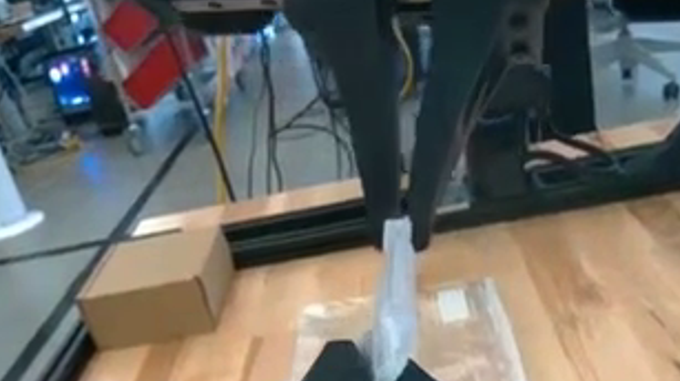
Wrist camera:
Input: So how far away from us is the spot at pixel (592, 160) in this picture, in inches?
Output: 26.3
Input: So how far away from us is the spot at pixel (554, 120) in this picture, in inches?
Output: 40.4
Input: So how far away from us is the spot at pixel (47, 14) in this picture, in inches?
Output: 174.6
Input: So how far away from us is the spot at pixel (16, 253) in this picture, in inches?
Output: 117.2
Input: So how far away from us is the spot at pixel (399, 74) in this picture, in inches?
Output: 8.8
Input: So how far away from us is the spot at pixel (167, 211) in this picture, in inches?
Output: 119.0
